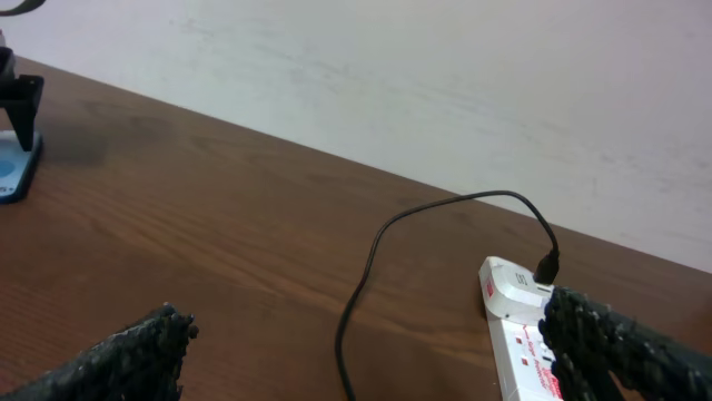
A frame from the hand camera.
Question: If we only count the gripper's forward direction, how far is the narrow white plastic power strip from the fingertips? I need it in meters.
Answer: 0.182

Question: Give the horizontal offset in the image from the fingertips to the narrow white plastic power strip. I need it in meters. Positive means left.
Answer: -0.142

